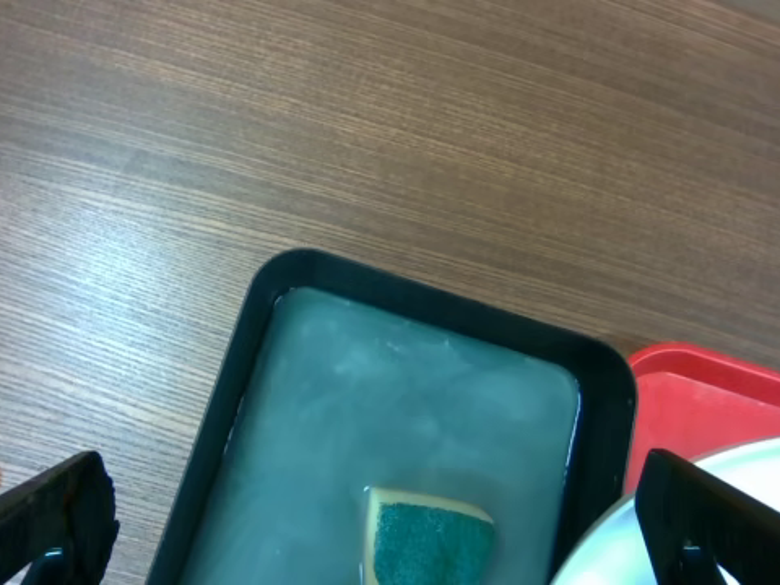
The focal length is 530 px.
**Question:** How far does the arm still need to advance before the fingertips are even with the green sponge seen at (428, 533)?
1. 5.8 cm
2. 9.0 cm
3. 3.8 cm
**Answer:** 2

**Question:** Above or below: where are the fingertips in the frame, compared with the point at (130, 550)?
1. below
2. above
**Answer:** 2

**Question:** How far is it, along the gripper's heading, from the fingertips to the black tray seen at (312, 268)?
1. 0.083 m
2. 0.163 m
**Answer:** 2

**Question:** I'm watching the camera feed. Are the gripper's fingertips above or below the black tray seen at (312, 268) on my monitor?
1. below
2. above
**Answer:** 1

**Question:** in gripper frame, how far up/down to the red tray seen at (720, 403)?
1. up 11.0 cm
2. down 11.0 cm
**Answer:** 2

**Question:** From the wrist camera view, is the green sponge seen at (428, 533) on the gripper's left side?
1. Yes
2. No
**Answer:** 2

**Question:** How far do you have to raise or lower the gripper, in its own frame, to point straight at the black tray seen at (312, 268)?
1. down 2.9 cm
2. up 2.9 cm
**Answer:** 1

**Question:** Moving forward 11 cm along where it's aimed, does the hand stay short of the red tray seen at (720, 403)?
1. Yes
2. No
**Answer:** 1

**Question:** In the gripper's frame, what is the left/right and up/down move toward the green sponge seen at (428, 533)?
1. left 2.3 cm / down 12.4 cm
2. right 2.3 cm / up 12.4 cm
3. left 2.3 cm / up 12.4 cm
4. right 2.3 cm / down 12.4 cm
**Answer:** 4

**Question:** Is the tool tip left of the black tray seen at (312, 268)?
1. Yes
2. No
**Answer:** 2

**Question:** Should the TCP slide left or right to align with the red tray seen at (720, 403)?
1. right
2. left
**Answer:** 1

